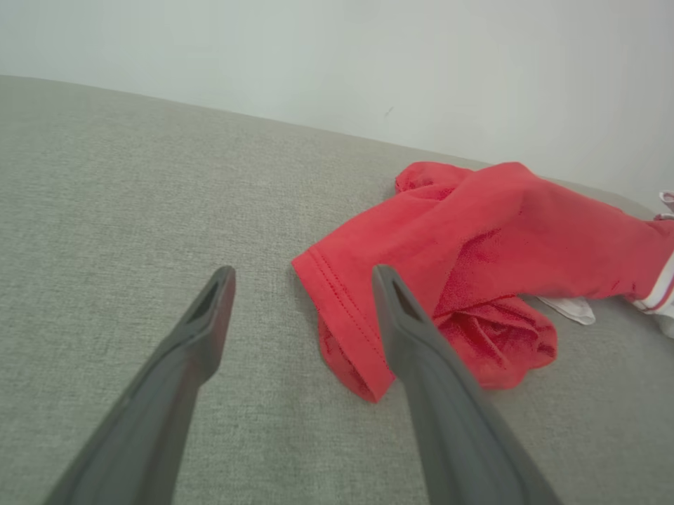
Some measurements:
1. Depth to point 456,229, please.
[1] 33.8 centimeters
[2] 19.8 centimeters
[3] 57.7 centimeters
[2]
2. how far away is point 614,73 from the camera in this shot
[1] 36.4 centimeters
[2] 62.7 centimeters
[2]
3. Order point 203,318 and point 501,480 by distance to the camera: which is closest?
[1] point 203,318
[2] point 501,480
[2]
4. How far away does point 480,254 sit from the point where this was shot?
[1] 11.4 centimeters
[2] 21.3 centimeters
[3] 39.9 centimeters
[2]
5. Which is more close to camera, point 108,282 or point 507,446?
[1] point 507,446
[2] point 108,282
[1]
